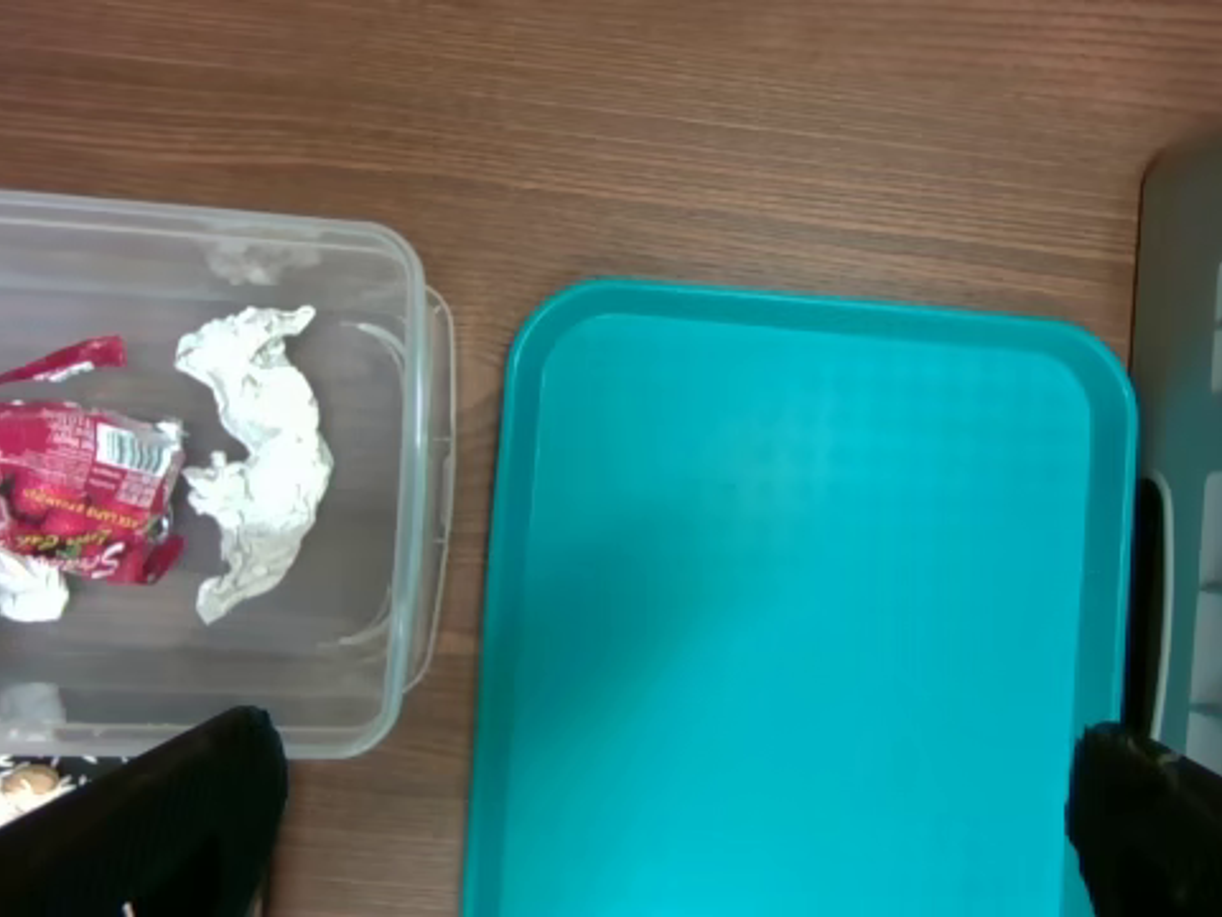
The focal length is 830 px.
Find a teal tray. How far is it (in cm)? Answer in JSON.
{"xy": [810, 520], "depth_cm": 40.1}
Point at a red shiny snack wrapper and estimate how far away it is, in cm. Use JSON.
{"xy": [52, 472], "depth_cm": 34.7}
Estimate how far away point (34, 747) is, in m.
0.27
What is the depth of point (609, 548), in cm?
39.2
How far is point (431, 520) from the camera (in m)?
0.38
